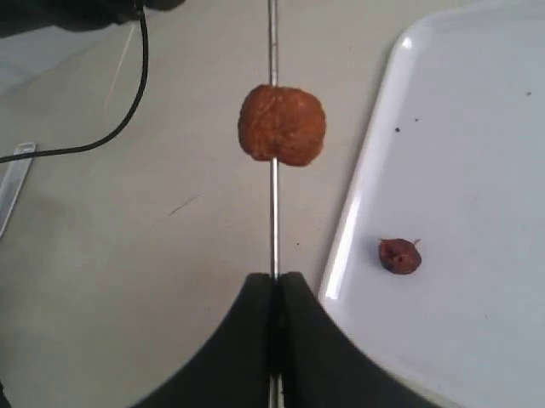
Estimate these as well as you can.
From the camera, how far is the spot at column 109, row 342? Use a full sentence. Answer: From where the picture was taken, the spot at column 109, row 342 is about 0.526 metres away.
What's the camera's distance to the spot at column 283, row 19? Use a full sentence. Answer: From the viewpoint of this photo, the spot at column 283, row 19 is 0.488 metres away.
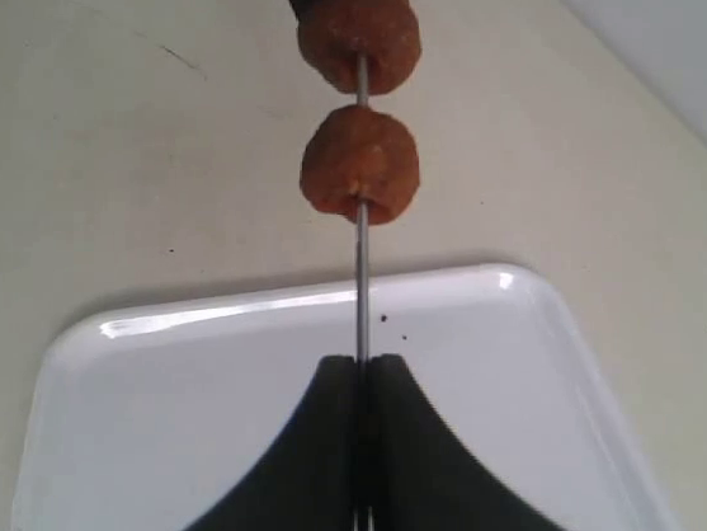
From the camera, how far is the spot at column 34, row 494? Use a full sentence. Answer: From where the picture was taken, the spot at column 34, row 494 is about 0.268 metres away.
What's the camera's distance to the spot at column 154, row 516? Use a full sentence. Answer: From the viewpoint of this photo, the spot at column 154, row 516 is 0.266 metres away.
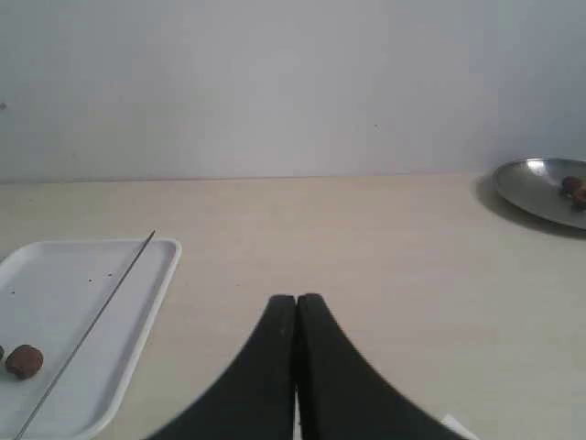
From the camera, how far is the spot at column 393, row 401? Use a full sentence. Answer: From where the picture was taken, the spot at column 393, row 401 is about 0.071 metres away.
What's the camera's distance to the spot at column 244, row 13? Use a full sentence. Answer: From the viewpoint of this photo, the spot at column 244, row 13 is 0.576 metres away.
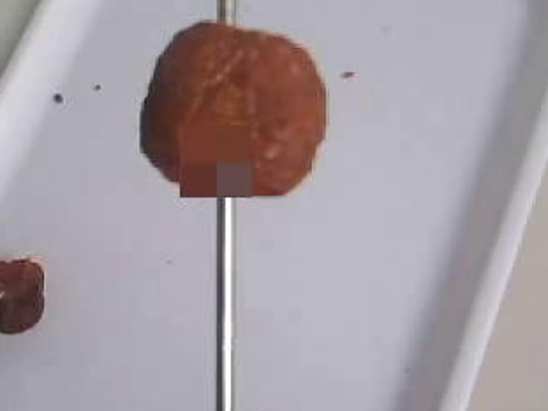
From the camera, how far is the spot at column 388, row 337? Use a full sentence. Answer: From where the picture was taken, the spot at column 388, row 337 is about 0.261 metres away.
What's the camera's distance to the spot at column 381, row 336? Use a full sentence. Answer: From the viewpoint of this photo, the spot at column 381, row 336 is 0.262 metres away.
